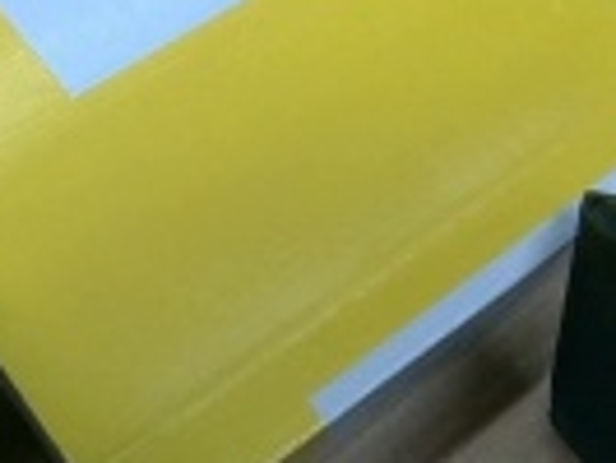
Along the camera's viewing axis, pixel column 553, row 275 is 4.3 in out.
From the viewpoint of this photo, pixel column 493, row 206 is 3.9 in away.
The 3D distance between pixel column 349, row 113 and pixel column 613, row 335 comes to 1.3 in.
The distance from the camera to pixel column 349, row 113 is 3.9 in.
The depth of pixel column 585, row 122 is 4.1 in.
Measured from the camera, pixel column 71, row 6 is 4.0 in away.
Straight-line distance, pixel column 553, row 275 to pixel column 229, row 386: 1.5 in.
